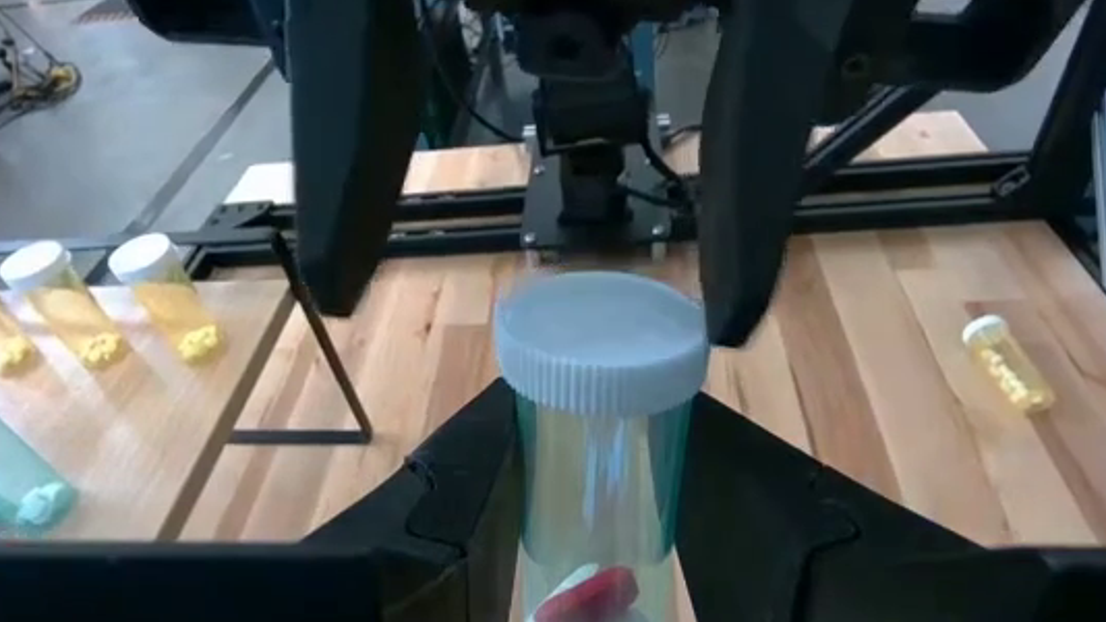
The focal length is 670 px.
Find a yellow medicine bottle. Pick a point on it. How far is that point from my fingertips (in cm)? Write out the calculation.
Where the fingertips would meet: pixel (603, 413), depth ≈ 11.0 cm
Yellow medicine bottle: pixel (36, 270), depth ≈ 29.6 cm
Ahead = object depth - fingertip depth = 29.6 - 11.0 = 18.6 cm
Right of the fingertips ≈ -23.5 cm
Down from the fingertips ≈ -3.0 cm
Distance = √(ahead² + right² + down²) = √(18.6² + (-23.5)² + (-3.0)²) = 30.1 cm
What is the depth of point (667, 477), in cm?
9.0
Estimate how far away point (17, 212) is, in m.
2.455
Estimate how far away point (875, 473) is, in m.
0.391
